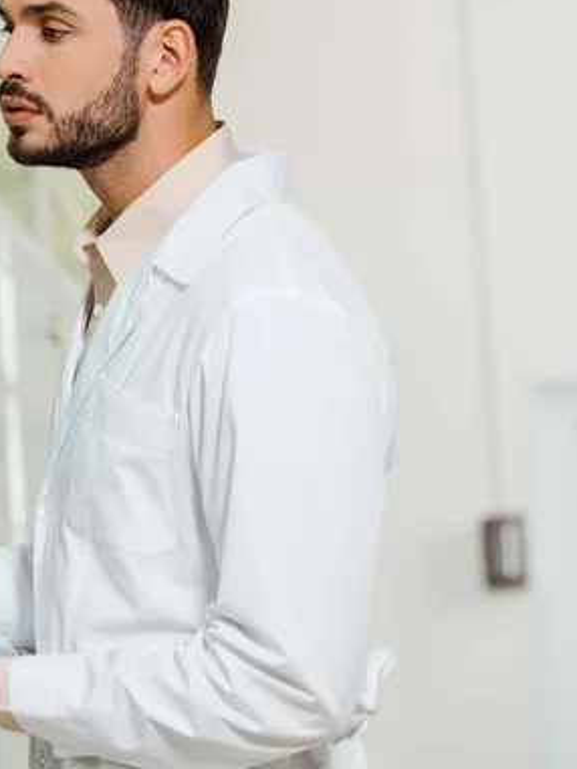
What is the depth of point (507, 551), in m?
7.389
